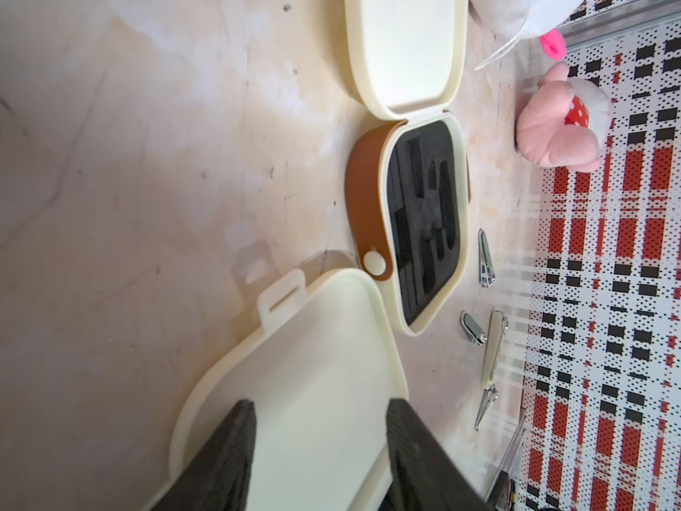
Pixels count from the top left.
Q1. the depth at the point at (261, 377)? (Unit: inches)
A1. 4.0 inches

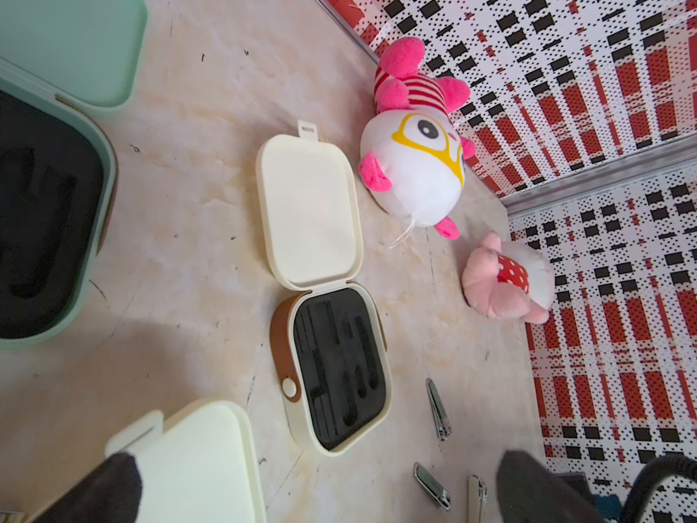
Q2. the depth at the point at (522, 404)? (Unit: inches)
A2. 24.3 inches

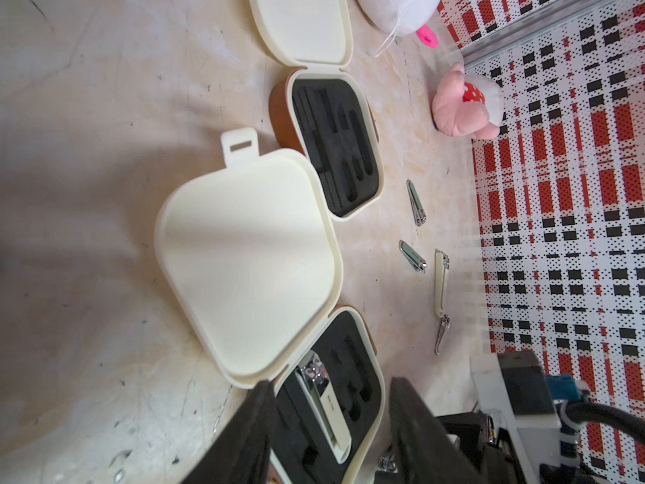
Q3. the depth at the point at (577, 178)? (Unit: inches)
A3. 21.9 inches

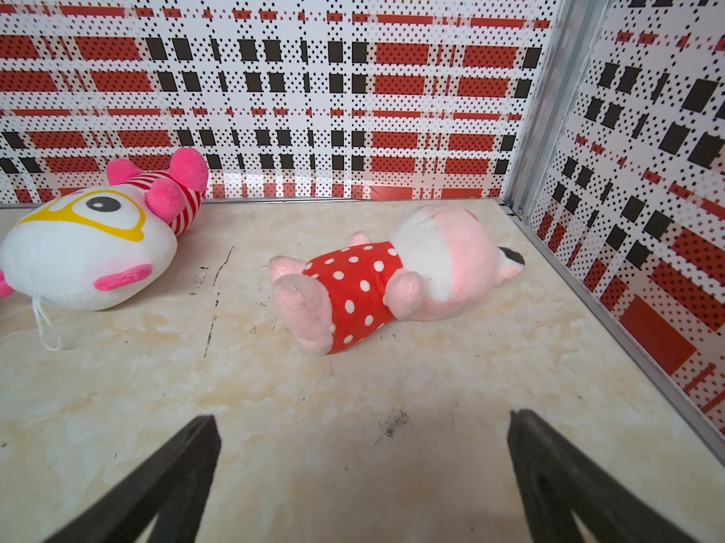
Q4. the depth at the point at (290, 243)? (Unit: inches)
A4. 15.3 inches

